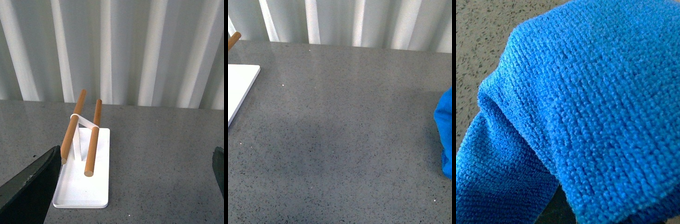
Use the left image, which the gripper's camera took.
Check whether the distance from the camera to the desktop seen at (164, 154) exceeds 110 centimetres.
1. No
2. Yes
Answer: 1
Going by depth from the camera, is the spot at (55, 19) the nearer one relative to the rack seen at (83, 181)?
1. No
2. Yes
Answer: 1
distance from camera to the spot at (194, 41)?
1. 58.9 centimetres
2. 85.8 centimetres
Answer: 1
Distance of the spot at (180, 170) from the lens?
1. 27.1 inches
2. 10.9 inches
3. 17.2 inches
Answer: 3
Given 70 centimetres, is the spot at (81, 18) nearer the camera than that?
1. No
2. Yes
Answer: 2
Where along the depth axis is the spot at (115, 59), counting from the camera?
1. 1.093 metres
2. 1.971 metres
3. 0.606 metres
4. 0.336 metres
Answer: 3
